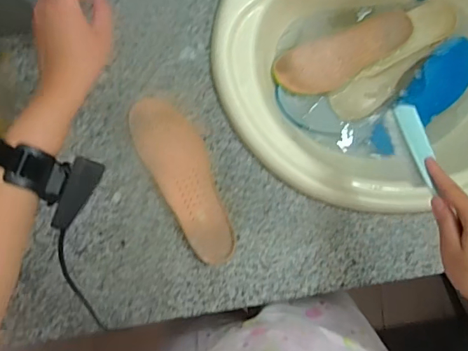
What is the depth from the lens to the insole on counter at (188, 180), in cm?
60.5
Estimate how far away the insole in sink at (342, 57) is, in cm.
70.7
